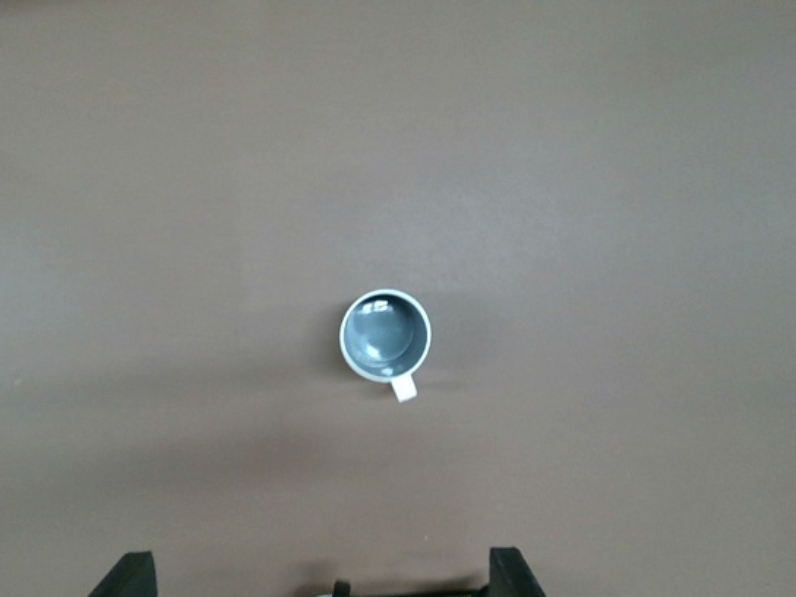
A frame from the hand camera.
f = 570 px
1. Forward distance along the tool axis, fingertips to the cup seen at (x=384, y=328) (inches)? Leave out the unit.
17.0
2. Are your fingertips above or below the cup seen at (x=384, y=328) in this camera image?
below
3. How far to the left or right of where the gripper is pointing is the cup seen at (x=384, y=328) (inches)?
right by 1.5
